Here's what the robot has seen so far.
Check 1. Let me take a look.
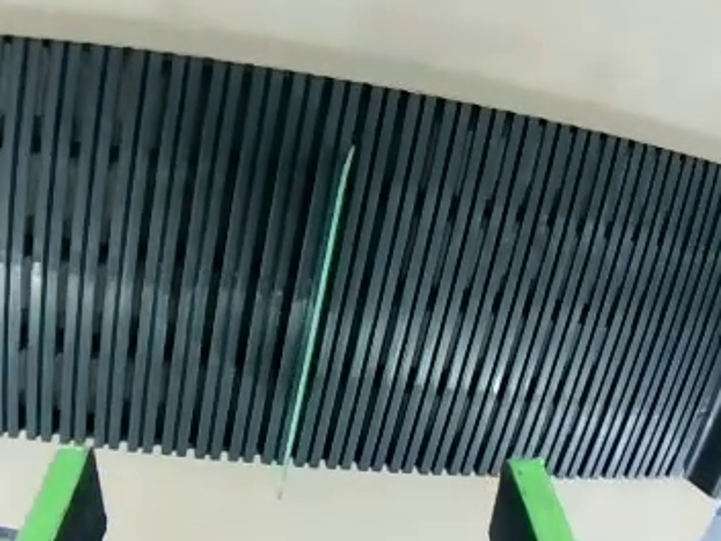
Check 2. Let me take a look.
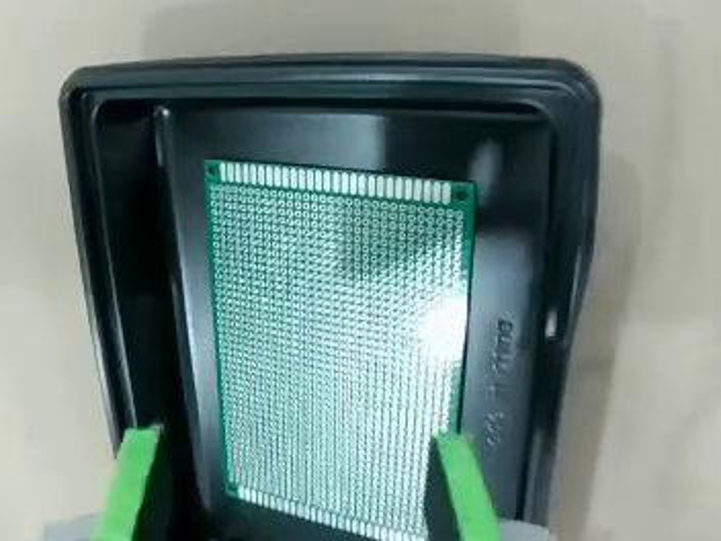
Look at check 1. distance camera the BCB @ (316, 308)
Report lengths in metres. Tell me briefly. Estimated at 0.317 meters.
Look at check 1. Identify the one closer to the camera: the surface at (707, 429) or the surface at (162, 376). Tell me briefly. the surface at (162, 376)
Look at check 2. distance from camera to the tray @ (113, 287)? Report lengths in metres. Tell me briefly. 0.206 meters.
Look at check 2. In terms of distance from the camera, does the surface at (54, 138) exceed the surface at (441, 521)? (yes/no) yes
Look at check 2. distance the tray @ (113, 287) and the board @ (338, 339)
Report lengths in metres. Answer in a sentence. My estimate is 0.068 meters.
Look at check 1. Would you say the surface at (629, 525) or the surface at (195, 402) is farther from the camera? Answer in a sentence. The surface at (629, 525) is further.
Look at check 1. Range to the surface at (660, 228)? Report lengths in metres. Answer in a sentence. It's roughly 0.340 meters from the lens.
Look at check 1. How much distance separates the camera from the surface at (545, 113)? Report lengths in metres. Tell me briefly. Depth: 0.334 meters.
